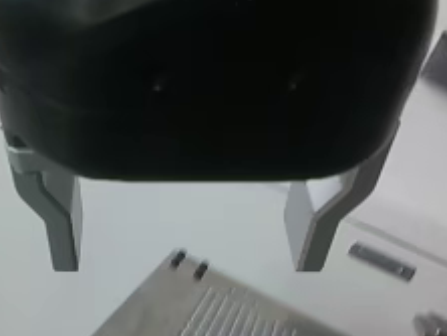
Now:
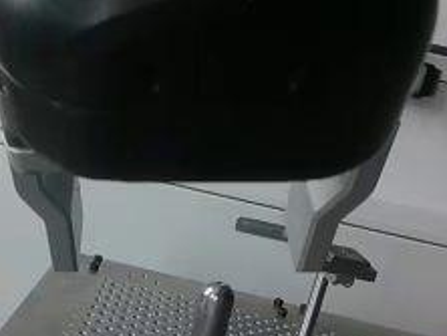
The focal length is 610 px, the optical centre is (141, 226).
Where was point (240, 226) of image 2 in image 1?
[355, 252]
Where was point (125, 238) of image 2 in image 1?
[235, 238]
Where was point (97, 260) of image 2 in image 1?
[202, 267]
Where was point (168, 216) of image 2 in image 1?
[282, 226]
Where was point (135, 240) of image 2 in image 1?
[244, 242]
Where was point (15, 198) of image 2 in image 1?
hidden
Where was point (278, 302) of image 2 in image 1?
out of view
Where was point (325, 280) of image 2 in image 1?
out of view
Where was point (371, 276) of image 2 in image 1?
out of view
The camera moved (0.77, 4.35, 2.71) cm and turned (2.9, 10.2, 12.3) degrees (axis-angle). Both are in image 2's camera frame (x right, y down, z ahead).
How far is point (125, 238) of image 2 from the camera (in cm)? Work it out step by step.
In image 1: (235, 238)
Lens distortion: small
Corrected for the turn = (235, 238) rotated by (-2.9, -10.2, -12.3) degrees = (130, 260)
Parallax in y = 260 - 238 = 22 px
Pixels from centre = 260 - 226 = 34 px
Depth = (focal length · move down - pixels from centre · move ahead) / parallax = (610 · 4.35 - 34 · 2.71) / 22 = (2653.5 - 92.14) / 22 = 2561.36 / 22 = 116.4 cm
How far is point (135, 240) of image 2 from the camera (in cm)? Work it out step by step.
In image 1: (244, 242)
Lens distortion: small
Corrected for the turn = (244, 242) rotated by (-2.9, -10.2, -12.3) degrees = (140, 262)
Parallax in y = 262 - 240 = 22 px
Pixels from centre = 262 - 226 = 36 px
Depth = (focal length · move down - pixels from centre · move ahead) / parallax = (610 · 4.35 - 36 · 2.71) / 22 = (2653.5 - 97.56) / 22 = 2555.94 / 22 = 116.2 cm
